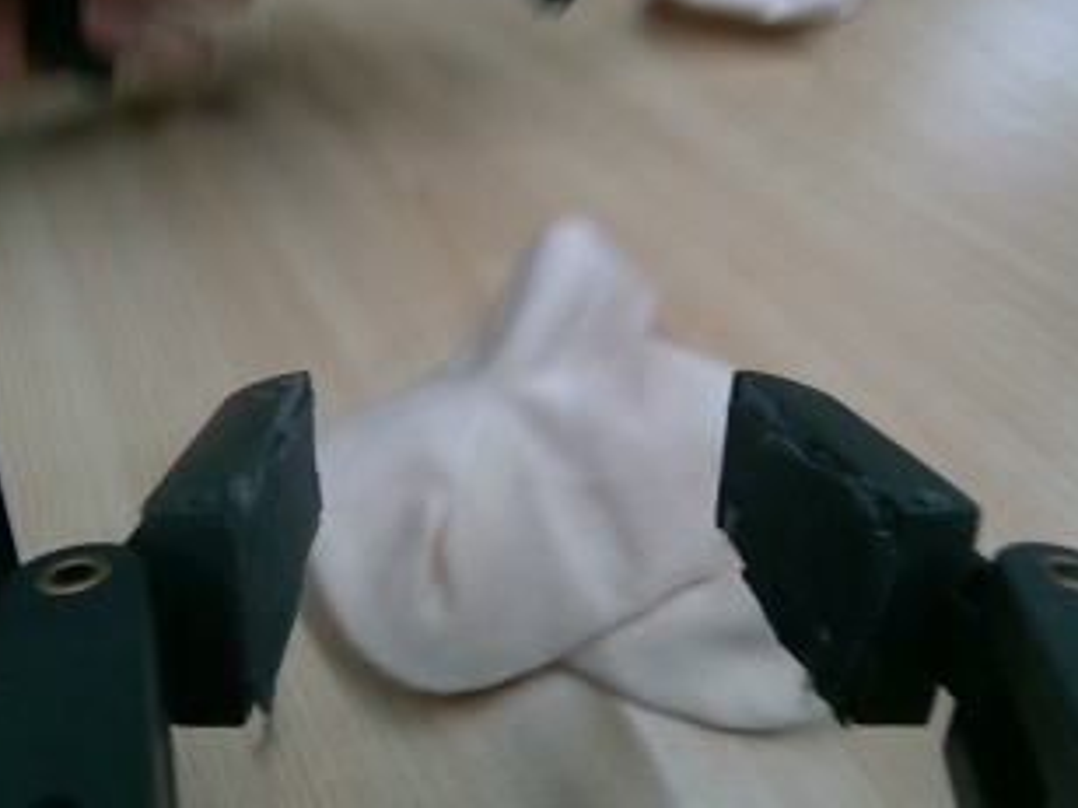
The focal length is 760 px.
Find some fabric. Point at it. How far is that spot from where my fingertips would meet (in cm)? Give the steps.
Where the fingertips would meet: pixel (520, 431), depth ≈ 11.2 cm
Fabric: pixel (519, 550), depth ≈ 15.4 cm
Ahead = object depth − fingertip depth = 15.4 − 11.2 = 4.2 cm
Right of the fingertips ≈ 0.3 cm
Down from the fingertips ≈ 2.6 cm
Straight-line distance = √(ahead² + right² + down²) = √(4.2² + 0.3² + 2.6²) = 4.9 cm
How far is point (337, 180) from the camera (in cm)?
23.0
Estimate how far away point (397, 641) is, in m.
0.143
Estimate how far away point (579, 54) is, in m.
0.276
